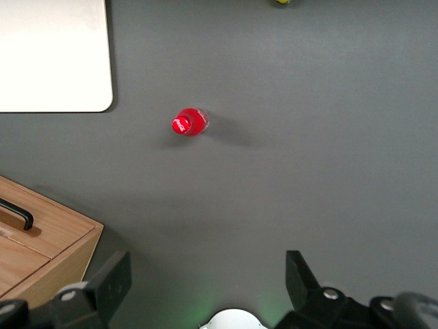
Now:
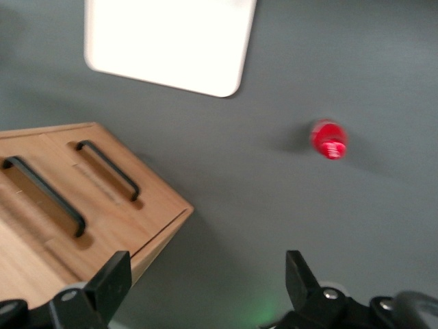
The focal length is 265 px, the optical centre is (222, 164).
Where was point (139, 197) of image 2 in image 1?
[35, 225]
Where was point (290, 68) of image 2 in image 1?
[154, 73]
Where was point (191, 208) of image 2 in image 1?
[101, 225]
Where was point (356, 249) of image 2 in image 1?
[258, 218]
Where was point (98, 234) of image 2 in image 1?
out of view
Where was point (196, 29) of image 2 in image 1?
[62, 55]
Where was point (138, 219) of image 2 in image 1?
[33, 245]
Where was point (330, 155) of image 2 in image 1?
[183, 130]
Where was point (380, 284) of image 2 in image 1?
[287, 243]
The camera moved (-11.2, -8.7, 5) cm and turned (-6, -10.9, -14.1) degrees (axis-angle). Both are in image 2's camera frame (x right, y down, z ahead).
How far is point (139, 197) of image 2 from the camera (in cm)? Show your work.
Match in image 1: (35, 225)
Lens distortion: small
Without the rotation = (35, 225) rotated by (6, 10.9, 14.1) degrees = (99, 156)
Disparity in y = 156 - 197 = -41 px
Pixels from centre = 156 - 164 = -8 px
Depth = (focal length · move down - pixels from centre · move ahead) / disparity = (265 · (-8.7) - (-8) · 5) / (-41) = (-2305.5 - (-40)) / (-41) = -2265.5 / (-41) = 55.3 cm
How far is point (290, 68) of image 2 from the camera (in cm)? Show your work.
Match in image 1: (154, 73)
Lens distortion: small
Without the rotation = (154, 73) rotated by (6, 10.9, 14.1) degrees = (231, 35)
Disparity in x = 231 - 290 = -59 px
Pixels from centre = 231 - 222 = 9 px
Depth = (focal length · move right - pixels from centre · move ahead) / disparity = (265 · (-11.2) - 9 · 5) / (-59) = (-2968 - 45) / (-59) = -3013 / (-59) = 51.1 cm
